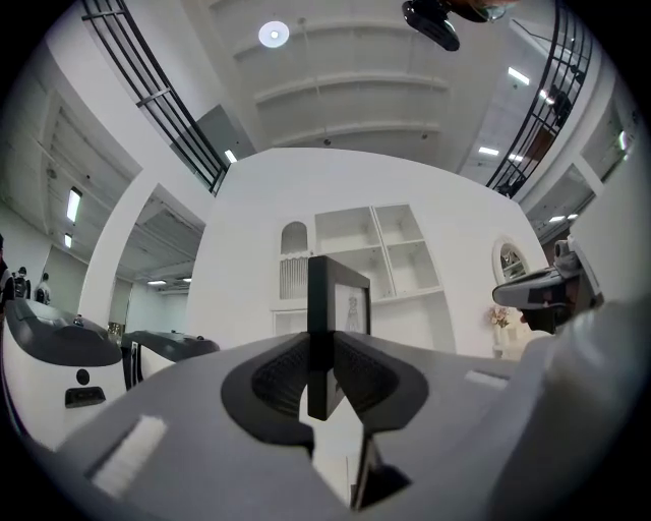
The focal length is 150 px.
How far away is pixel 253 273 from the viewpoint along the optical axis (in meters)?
1.224

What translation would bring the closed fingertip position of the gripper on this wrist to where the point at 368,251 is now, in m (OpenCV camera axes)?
(0.278, -0.094, 0.833)

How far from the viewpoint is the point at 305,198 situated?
1.484 metres

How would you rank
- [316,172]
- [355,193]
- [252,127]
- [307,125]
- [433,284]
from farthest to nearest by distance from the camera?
1. [307,125]
2. [252,127]
3. [316,172]
4. [355,193]
5. [433,284]

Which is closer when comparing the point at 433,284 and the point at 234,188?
the point at 433,284

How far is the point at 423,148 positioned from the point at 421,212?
484.9 centimetres

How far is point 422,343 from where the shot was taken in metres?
0.809

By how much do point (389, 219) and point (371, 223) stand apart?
204 millimetres

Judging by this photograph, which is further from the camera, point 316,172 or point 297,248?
point 316,172

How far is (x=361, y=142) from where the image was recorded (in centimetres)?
418.8

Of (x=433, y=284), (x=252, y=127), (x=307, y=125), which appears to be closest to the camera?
(x=433, y=284)

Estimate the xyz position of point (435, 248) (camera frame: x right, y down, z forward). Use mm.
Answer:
(882, -74, 1045)

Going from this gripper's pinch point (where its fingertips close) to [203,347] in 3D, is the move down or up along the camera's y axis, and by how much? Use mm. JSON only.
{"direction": "down", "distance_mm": 462}

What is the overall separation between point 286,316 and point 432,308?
3.152 ft

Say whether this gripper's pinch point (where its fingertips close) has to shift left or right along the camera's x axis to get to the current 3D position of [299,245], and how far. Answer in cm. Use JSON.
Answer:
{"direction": "left", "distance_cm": 15.9}

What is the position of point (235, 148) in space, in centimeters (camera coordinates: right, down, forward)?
(-237.2, -298.3, 327.8)

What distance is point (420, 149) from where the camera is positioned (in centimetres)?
391.9

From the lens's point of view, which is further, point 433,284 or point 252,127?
point 252,127

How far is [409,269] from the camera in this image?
40.52 inches

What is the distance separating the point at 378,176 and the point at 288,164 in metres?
1.193

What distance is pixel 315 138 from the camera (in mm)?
4215

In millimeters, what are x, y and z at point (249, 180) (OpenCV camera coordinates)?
(-1013, -1070, 1861)

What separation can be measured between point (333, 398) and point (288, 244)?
93.1cm

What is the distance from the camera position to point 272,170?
1.855m

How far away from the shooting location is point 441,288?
726 millimetres

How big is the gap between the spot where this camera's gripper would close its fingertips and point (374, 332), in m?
0.952

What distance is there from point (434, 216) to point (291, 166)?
1.761 m
